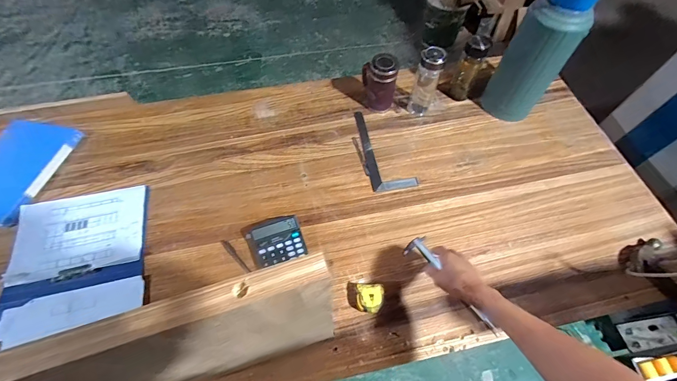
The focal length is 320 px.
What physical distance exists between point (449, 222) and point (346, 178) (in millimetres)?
296

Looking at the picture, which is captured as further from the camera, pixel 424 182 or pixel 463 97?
pixel 463 97

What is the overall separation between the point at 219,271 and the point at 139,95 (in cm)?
208.1

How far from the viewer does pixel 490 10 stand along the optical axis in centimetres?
227.4

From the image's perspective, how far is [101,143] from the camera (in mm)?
954

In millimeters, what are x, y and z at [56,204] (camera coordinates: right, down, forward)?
(-750, 38, 851)

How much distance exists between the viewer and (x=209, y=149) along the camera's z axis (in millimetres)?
933

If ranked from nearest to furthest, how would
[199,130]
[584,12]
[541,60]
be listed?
[584,12] < [541,60] < [199,130]

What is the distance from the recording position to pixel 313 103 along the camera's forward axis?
1.036 meters

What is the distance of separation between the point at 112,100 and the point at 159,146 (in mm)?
256

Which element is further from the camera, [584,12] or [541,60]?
[541,60]

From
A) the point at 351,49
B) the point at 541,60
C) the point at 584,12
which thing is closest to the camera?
the point at 584,12

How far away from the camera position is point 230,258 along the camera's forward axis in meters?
0.774

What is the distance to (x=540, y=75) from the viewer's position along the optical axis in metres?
0.859

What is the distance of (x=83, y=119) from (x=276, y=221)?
2.398 ft

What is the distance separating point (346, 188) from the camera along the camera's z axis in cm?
85.7

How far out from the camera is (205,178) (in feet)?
2.900

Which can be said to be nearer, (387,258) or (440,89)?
(387,258)

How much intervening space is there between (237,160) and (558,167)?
97.6cm

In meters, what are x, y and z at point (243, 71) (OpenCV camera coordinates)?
(-0.673, -0.843, 2.255)

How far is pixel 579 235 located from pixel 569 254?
0.267 ft

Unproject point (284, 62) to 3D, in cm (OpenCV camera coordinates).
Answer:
(-39.2, -92.4, 230.6)

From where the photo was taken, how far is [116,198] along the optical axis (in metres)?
0.856
